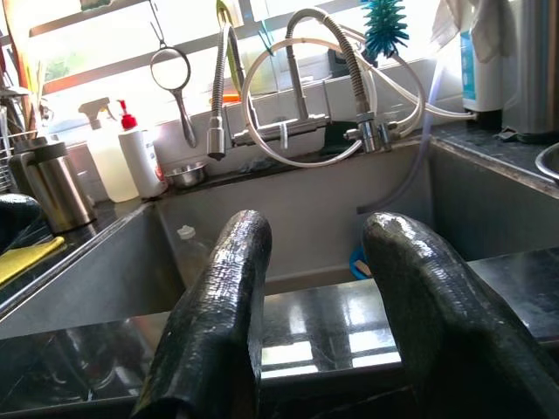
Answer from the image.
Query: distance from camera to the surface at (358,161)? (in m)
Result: approx. 0.628 m
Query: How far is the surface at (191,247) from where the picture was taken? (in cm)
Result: approx. 66.2 cm
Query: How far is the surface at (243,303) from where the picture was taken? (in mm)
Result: approx. 63 mm
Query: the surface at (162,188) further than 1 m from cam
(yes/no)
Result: no
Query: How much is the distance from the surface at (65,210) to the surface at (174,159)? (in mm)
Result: approx. 228 mm
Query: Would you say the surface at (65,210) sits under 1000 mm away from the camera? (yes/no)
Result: yes
